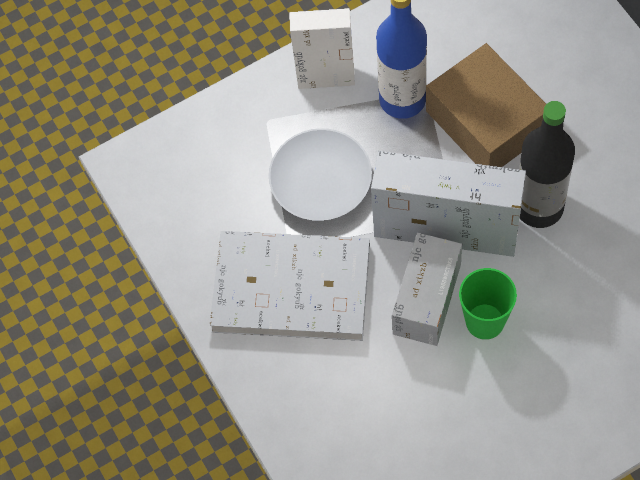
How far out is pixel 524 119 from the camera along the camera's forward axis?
2.370m

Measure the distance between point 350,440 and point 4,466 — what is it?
3.313 ft

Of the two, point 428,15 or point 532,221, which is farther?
point 428,15

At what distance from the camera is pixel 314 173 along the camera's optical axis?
8.007ft

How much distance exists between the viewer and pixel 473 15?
2.550m

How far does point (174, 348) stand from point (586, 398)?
107.2cm

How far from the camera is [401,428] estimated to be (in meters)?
2.263

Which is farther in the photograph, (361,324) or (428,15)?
(428,15)

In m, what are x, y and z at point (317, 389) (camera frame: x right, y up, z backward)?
(-0.004, -0.221, -2.296)

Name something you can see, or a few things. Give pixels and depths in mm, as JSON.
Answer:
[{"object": "bottle", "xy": [546, 169], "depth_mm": 2211}, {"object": "box", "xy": [322, 48], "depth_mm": 2401}]

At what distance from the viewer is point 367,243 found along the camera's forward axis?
235.7cm

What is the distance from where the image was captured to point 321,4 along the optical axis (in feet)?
11.192

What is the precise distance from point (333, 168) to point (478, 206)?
0.996 ft

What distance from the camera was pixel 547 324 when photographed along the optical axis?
2317 millimetres

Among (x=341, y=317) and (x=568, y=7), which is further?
(x=568, y=7)

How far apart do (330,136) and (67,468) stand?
96.6cm

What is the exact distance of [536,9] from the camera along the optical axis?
100.30 inches

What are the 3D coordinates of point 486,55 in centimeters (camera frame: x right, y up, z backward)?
(26.0, 28.8, -242.1)
